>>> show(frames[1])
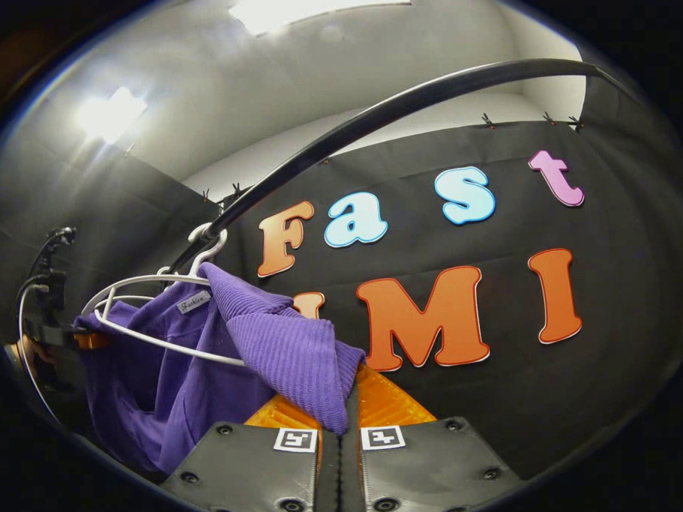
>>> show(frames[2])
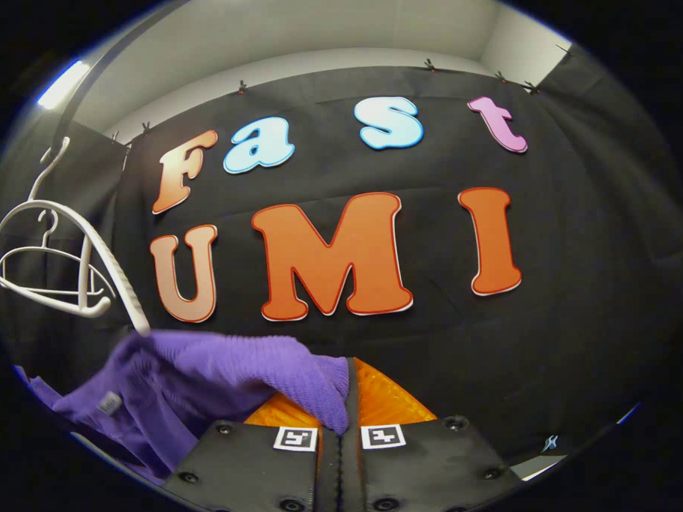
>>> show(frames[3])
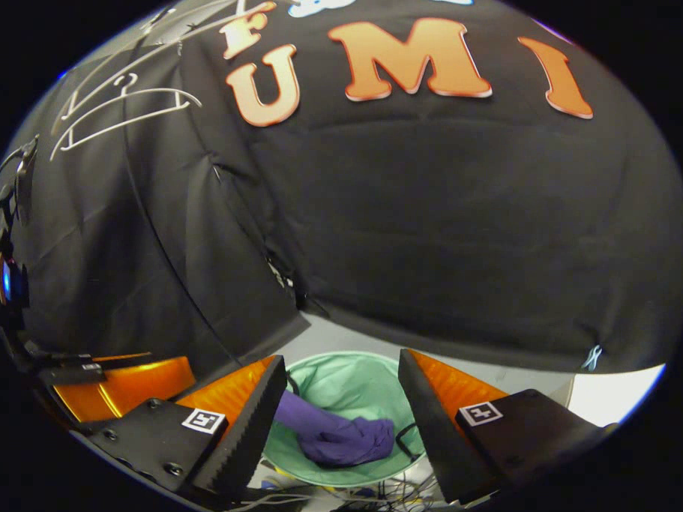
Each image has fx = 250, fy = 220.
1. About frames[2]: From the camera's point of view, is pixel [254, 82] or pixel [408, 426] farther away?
Pixel [254, 82]
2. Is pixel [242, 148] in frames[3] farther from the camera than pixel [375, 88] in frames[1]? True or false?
False
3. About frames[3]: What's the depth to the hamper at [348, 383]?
About 42.2cm
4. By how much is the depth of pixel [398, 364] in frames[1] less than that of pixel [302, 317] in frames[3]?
49.0cm
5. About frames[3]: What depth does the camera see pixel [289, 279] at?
About 110.2cm
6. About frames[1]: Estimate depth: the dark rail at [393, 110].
About 12.5cm
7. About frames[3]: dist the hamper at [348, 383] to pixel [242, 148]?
About 96.4cm
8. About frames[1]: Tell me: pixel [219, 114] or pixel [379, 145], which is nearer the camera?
Pixel [379, 145]
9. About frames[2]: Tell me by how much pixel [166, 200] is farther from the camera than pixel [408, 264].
About 12.9cm
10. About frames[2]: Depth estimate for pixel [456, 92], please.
About 60.3cm
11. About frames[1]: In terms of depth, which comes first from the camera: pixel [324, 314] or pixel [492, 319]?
Pixel [492, 319]
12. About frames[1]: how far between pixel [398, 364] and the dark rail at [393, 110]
About 67.8cm
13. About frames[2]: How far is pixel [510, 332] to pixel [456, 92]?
About 90.1cm
